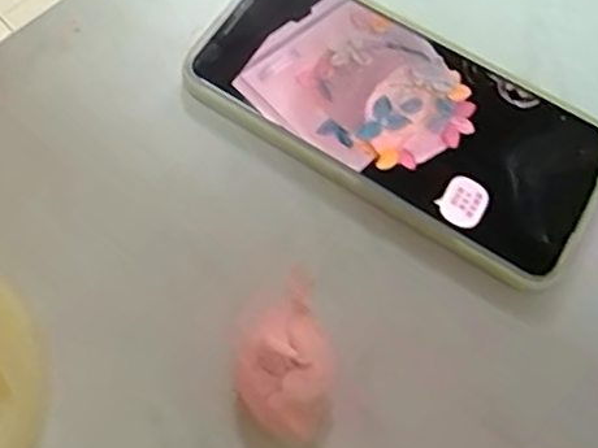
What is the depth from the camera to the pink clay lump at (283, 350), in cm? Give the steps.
Edge pixels: (295, 276), (294, 444)
Real span across the view ~ 5.6 cm
Span in pixels = sqrt((295 - 294)**2 + (444 - 276)**2) = 168 px
Focal length ~ 730 px
Depth = focal length * real span / span in pixels = 730 * 5.6 / 168 = 24.3 cm
